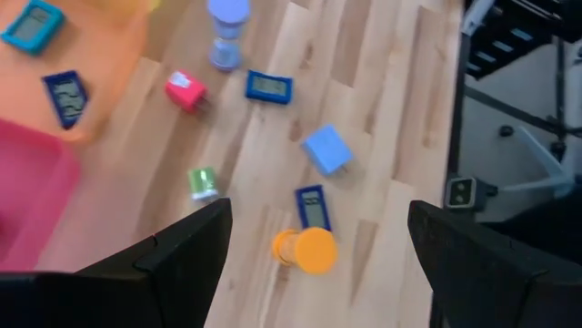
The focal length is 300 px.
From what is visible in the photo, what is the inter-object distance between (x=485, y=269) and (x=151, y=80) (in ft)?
1.312

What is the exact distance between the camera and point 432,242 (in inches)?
3.60

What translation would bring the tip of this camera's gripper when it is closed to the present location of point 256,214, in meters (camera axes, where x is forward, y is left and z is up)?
(0.263, 0.056, -0.041)

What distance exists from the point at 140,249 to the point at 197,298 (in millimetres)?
22

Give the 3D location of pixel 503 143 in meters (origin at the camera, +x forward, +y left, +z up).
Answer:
(1.622, -1.169, 0.129)

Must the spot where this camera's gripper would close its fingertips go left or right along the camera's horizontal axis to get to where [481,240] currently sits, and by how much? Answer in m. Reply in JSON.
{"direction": "right", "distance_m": 0.037}

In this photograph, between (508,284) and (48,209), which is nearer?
(508,284)

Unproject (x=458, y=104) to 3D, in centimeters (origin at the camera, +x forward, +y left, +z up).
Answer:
(50.3, -28.5, 10.7)

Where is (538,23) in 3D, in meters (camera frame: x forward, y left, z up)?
(0.597, -0.503, 0.293)

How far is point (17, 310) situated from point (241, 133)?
0.361 metres

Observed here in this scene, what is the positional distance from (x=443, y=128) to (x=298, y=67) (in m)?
0.258

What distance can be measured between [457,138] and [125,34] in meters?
0.518

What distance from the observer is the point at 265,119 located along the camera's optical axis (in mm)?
403

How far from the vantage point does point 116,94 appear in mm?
354

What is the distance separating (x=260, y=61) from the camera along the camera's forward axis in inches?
16.51

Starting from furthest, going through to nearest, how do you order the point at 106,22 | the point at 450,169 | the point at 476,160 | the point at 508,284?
the point at 476,160 > the point at 450,169 > the point at 106,22 > the point at 508,284

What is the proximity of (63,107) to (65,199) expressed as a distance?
4.03 inches

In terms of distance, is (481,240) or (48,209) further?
(48,209)

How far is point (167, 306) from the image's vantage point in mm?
64

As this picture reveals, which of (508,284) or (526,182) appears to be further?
(526,182)

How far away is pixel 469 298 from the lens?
7.6cm

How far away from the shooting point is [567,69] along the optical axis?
1.925 meters

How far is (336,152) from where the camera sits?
1.282 ft

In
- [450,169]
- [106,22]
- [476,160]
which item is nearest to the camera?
[106,22]

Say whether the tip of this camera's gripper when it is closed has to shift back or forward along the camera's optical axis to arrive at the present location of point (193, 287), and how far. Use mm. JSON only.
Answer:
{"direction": "back", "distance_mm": 33}

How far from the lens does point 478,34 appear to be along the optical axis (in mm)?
647

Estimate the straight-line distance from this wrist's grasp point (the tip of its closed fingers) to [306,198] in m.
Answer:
0.274
